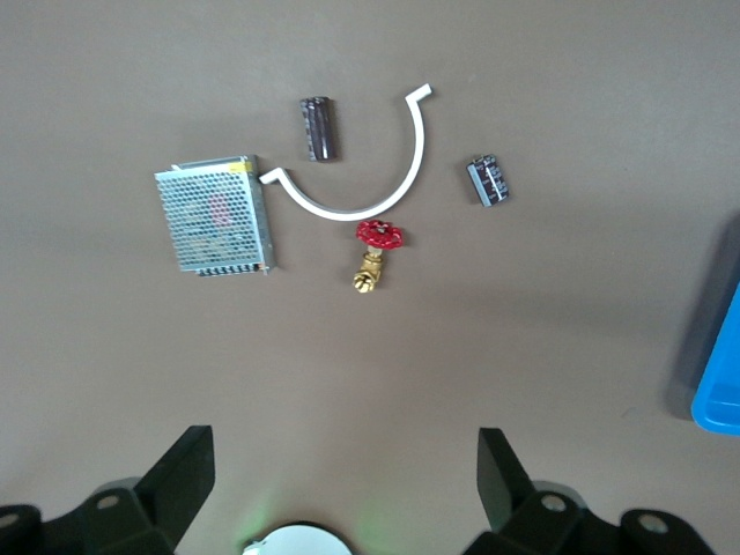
### Which side of the photo, bottom or top, should a crop start from so that the red-handled brass valve disappears before the dark cylindrical electrolytic capacitor?
Bottom

### With image rows numbered from the top starting at zero, is the row number of the dark cylindrical electrolytic capacitor smaller than that of the red-handled brass valve?
Yes

